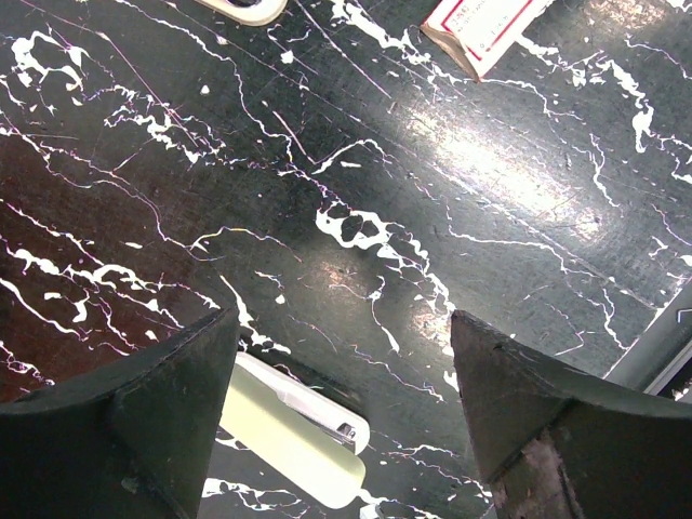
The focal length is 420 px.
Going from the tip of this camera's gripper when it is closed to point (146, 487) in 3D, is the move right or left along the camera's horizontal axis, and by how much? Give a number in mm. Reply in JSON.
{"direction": "left", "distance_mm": 38}

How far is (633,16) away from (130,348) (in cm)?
34.2

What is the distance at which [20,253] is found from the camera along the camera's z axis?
0.263 meters

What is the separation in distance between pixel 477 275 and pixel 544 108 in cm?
9.6

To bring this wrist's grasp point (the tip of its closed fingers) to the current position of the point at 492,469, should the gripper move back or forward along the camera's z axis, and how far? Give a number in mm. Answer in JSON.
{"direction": "back", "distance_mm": 42}

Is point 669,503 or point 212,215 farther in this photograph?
point 212,215

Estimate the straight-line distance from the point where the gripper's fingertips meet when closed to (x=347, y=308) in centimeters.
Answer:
10.8

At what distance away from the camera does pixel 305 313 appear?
26.0 cm

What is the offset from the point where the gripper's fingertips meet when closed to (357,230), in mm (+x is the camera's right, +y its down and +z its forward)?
(8, -38, 95)

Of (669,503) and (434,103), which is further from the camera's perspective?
(434,103)

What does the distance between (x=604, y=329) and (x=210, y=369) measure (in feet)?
0.761

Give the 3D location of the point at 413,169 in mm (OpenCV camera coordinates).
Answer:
(36, -52, 233)

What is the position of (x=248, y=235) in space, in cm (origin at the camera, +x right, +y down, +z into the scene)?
(-5.9, -1.7, 25.0)

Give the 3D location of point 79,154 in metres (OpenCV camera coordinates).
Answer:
(-0.157, -0.064, 0.244)

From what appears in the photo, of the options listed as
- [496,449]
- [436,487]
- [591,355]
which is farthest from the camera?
[436,487]

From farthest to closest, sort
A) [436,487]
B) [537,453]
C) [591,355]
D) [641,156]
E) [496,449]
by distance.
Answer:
1. [436,487]
2. [591,355]
3. [641,156]
4. [496,449]
5. [537,453]

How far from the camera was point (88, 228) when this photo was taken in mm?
256

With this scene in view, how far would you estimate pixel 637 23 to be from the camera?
0.207 m

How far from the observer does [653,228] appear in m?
0.232

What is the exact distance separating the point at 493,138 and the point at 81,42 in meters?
0.230

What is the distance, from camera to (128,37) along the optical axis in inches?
8.86

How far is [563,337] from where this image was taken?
0.828 ft

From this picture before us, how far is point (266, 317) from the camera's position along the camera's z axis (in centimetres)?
26.2

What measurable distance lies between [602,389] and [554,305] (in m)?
0.184

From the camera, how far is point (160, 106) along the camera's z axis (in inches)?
9.19

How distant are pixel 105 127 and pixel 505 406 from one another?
9.88 inches

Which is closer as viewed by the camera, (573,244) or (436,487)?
(573,244)
